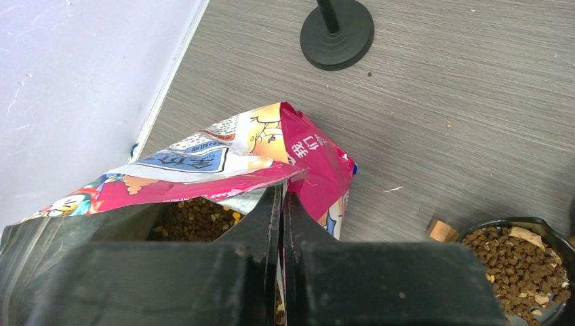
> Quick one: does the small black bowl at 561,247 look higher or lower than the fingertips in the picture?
lower
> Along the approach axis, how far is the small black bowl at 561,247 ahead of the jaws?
roughly 36 millimeters
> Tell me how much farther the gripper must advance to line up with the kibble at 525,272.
roughly 22 millimeters
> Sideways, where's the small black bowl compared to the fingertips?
right by 268 millimeters
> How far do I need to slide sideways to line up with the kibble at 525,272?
right by 244 millimeters
